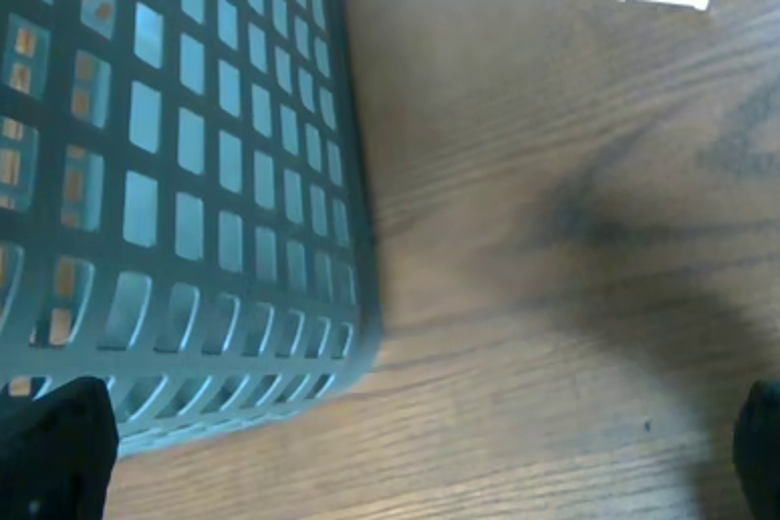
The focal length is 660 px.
How much space is there between your fingertips and the grey basket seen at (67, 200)? Answer in a sentence.
Measured at the fingertips, my distance to the grey basket is 139 millimeters.
